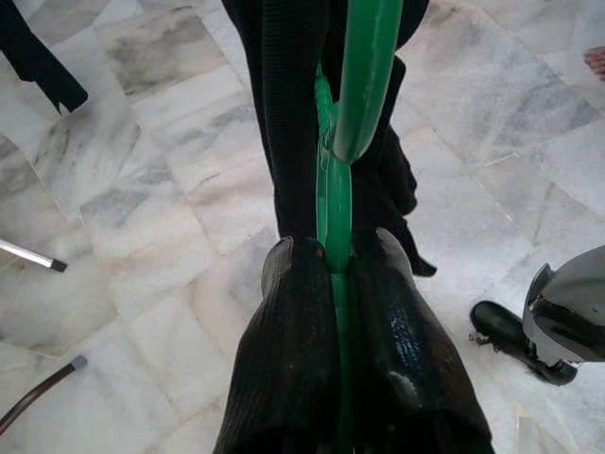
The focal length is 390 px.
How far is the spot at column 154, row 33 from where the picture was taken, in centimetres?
The depth is 114.5 cm.
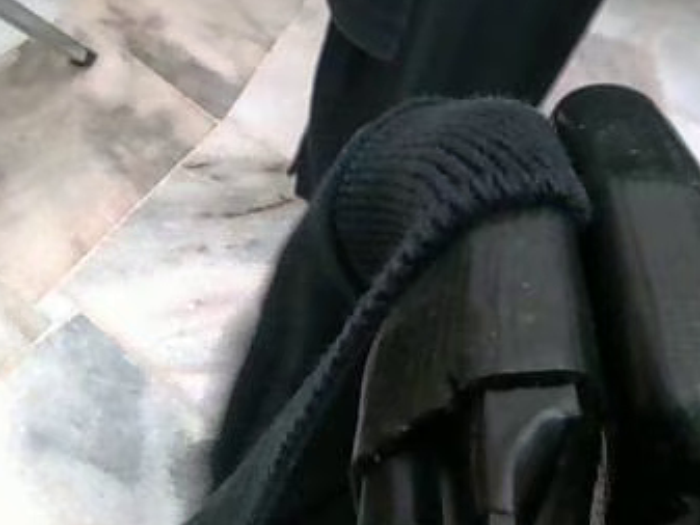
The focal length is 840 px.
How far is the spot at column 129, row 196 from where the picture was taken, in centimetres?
The depth is 97.7 cm.
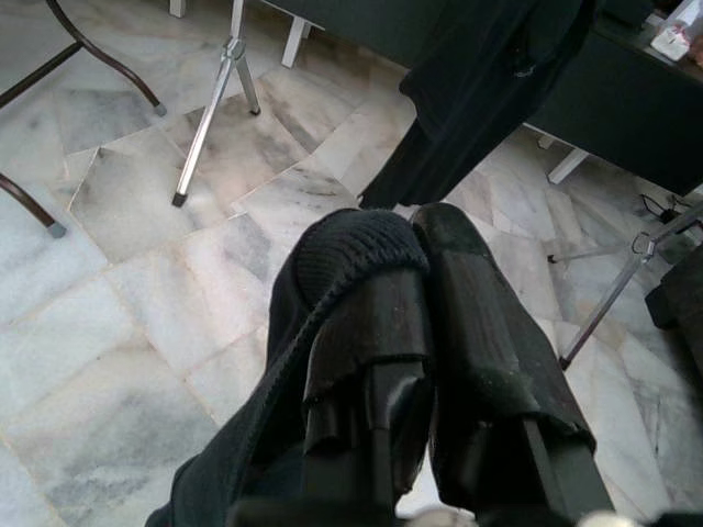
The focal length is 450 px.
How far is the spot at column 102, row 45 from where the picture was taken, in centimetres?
The depth is 118.6 cm.
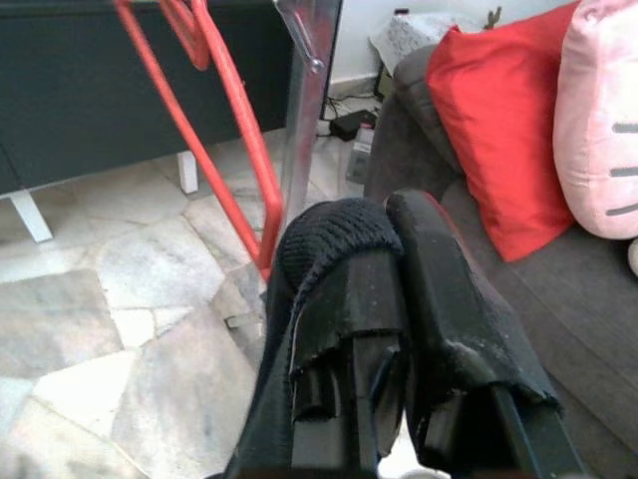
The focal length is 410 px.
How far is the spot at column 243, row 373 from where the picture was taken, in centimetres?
The depth is 82.1 cm.
